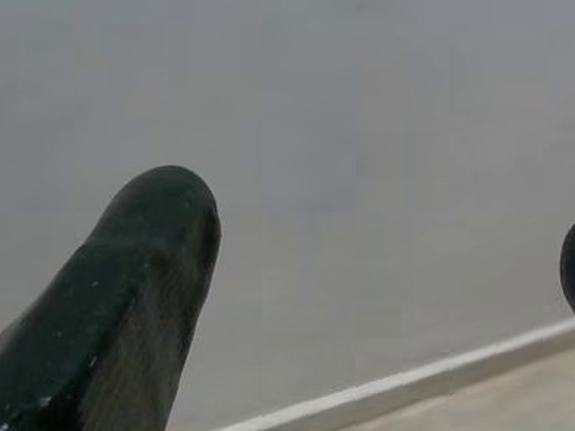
Prompt: Determine whether the spot at pixel (354, 382) is positioned farther from the camera than the spot at pixel (130, 307).
A: Yes
B: No
Response: A

Prompt: From the camera, how far is the spot at pixel (457, 243)?
A: 43 in
B: 19 in
C: 28 in
Response: C

Prompt: Is the spot at pixel (167, 241) farther from the camera than the spot at pixel (479, 257), or is it the other way around?
A: the spot at pixel (479, 257)
B: the spot at pixel (167, 241)
Response: A

Prompt: Give me the depth of the spot at pixel (429, 345).
A: 14 in
B: 21 in
C: 33 in
D: 9 in
Response: C

Prompt: What's the range from the camera to the spot at pixel (455, 408)?
A: 19 in
B: 77 in
C: 38 in
Response: C

